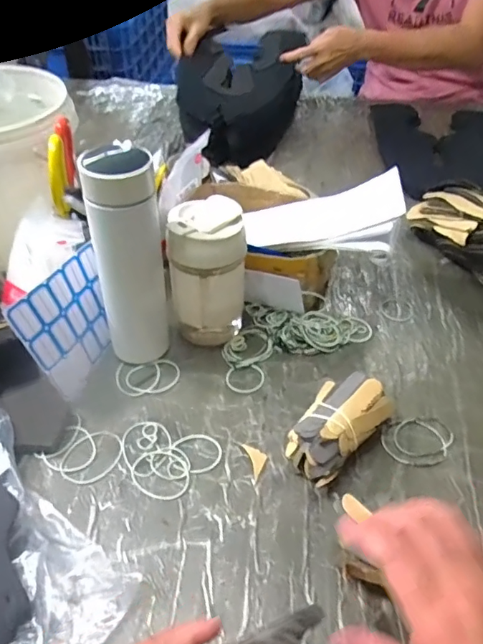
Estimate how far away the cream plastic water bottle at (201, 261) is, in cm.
55.2
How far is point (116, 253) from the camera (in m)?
0.48
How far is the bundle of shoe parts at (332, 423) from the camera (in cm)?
48.2
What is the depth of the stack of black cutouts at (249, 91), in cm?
93.6
